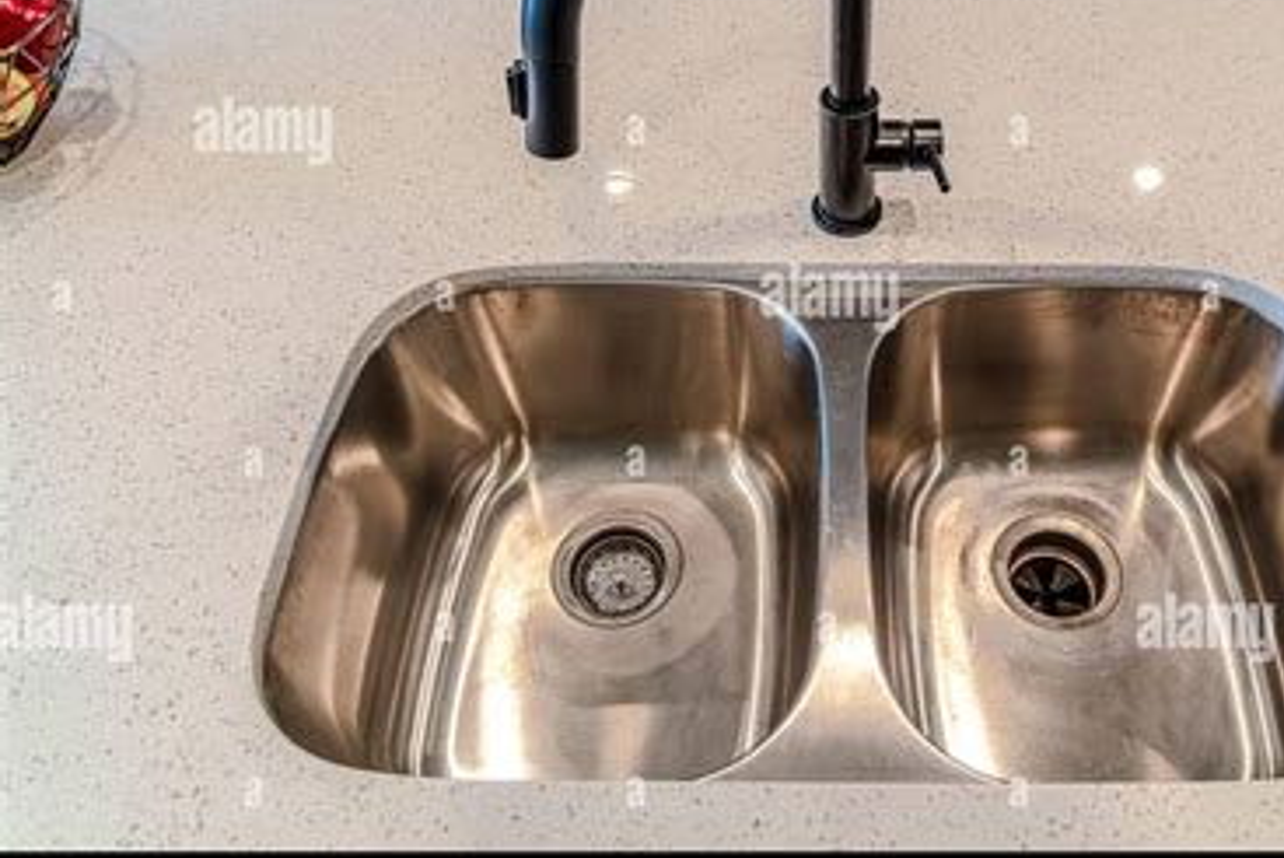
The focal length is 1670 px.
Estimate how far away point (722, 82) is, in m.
1.434
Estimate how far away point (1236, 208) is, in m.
1.315
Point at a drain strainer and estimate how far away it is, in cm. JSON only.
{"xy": [617, 569], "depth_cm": 133.4}
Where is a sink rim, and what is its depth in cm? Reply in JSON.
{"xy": [858, 439], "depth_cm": 120.2}
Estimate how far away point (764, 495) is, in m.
1.362
